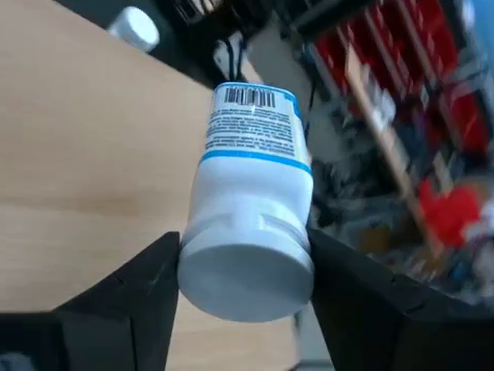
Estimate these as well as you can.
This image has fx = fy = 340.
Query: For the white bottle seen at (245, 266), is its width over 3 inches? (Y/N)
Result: N.
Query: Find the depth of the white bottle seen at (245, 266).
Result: The white bottle seen at (245, 266) appears at a camera distance of 87 millimetres.
